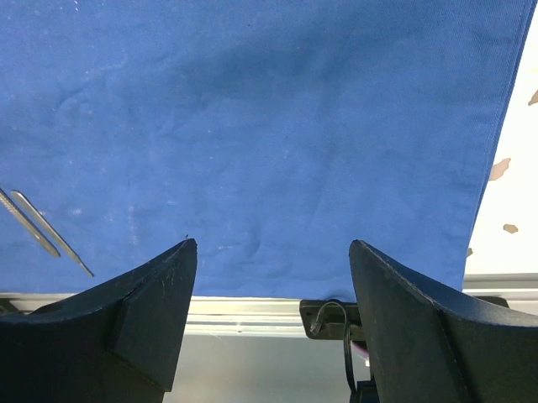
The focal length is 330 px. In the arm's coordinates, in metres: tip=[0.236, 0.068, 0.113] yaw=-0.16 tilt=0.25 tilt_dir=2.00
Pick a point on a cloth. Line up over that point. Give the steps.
Cloth: at (273, 132)
Where the gripper would land: (294, 143)
Offset right in the image ≈ -0.014 m
Offset up in the image ≈ 0.008 m
Image right, in the arm's axes = (cos(yaw), sin(yaw)) = (cos(-0.16), sin(-0.16)) = (0.987, -0.159)
Image up, in the arm's axes = (-sin(yaw), cos(yaw)) = (0.159, 0.987)
Move = offset right · image right + offset up · image up = -0.014 · (0.987, -0.159) + 0.008 · (0.159, 0.987) = (-0.013, 0.010) m
New position = tip + move = (0.236, 0.068) + (-0.013, 0.010) = (0.223, 0.078) m
Length of the move = √((-0.013)² + 0.010²) = 0.016 m
Lined up already (within 0.02 m)? 0.016 < 0.02, so yes
